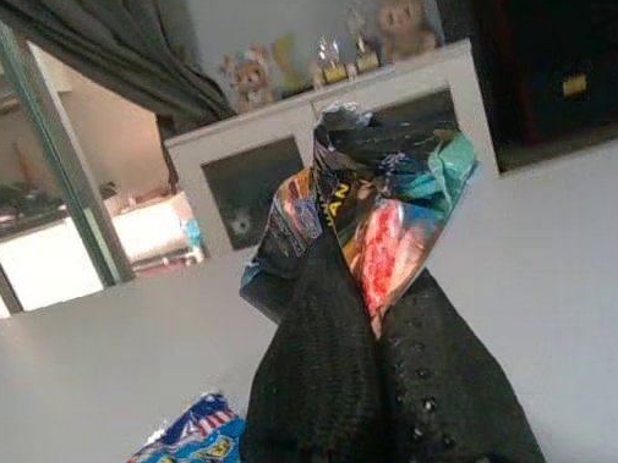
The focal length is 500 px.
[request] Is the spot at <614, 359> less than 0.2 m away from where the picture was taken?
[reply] no
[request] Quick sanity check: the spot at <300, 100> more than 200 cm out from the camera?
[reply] no
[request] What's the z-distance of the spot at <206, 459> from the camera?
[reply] approx. 23.3 cm
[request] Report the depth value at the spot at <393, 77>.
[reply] approx. 100.6 cm
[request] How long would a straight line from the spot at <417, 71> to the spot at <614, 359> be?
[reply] approx. 83.7 cm
